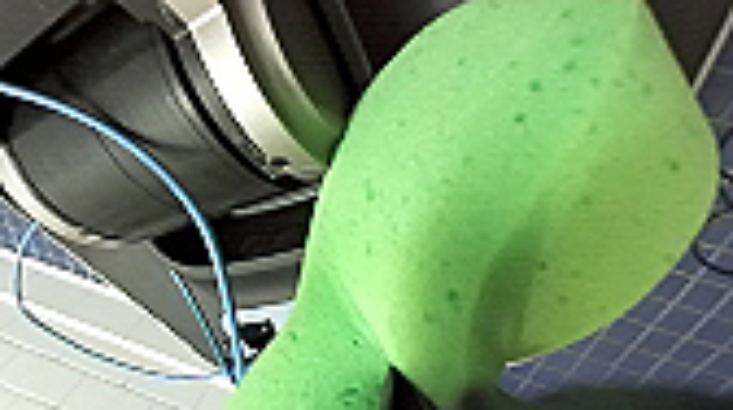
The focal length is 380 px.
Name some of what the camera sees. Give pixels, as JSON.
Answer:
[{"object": "bright green sponge", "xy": [512, 207]}, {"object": "blue cable", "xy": [207, 233]}]

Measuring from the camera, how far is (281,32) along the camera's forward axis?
0.469 feet

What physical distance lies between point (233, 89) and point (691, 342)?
2.537 ft

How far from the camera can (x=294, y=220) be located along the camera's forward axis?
0.281 metres

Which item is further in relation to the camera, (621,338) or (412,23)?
(621,338)

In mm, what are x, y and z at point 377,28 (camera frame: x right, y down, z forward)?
(11, -91, 192)

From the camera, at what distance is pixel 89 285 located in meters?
0.942

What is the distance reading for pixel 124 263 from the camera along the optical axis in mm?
343

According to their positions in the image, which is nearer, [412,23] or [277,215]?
[412,23]

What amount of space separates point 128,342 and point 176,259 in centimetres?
72.6

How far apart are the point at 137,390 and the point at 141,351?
0.092m

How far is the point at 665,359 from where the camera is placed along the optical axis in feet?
2.034

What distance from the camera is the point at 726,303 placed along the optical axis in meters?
0.549

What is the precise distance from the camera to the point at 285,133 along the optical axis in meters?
0.148

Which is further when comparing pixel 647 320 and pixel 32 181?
pixel 647 320

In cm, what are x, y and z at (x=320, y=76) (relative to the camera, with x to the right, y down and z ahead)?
(-1.5, -5.7, 16.4)

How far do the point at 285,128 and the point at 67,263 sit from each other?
108.1cm

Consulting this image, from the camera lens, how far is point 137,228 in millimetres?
207
